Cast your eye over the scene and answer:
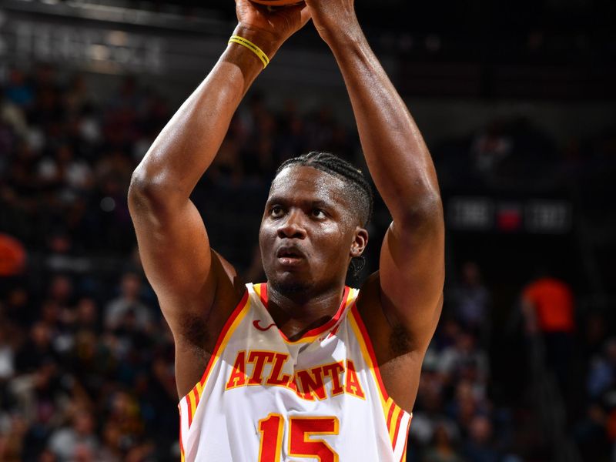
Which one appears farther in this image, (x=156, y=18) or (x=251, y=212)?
(x=156, y=18)

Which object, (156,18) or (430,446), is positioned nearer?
(430,446)

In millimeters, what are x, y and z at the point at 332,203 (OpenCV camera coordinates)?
(77, -86, 2859)

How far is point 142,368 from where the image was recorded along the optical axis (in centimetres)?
986

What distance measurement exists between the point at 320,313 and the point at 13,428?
6.53 metres

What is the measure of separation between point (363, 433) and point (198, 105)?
1.09 m

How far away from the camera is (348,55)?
2684 mm

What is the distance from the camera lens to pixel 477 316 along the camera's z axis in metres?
12.4

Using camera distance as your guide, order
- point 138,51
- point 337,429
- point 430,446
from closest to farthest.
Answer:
point 337,429
point 430,446
point 138,51

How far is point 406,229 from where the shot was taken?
2627 mm

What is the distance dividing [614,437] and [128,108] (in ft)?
27.3

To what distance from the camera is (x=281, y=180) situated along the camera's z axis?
2.91m

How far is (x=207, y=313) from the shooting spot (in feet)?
9.25

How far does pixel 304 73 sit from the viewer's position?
1650cm

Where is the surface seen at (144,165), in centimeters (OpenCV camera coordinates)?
(-48, -19, 264)

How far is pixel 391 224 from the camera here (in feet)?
9.05

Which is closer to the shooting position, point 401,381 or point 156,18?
point 401,381

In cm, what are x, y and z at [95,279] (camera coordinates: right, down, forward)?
(-257, 59, 1095)

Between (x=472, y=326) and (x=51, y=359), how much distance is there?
18.8 feet

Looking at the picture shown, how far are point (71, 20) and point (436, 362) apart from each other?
27.8 feet

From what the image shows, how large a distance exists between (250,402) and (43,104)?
36.3 ft

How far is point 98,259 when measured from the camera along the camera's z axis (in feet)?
36.7

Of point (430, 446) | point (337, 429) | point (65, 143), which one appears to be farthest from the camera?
point (65, 143)
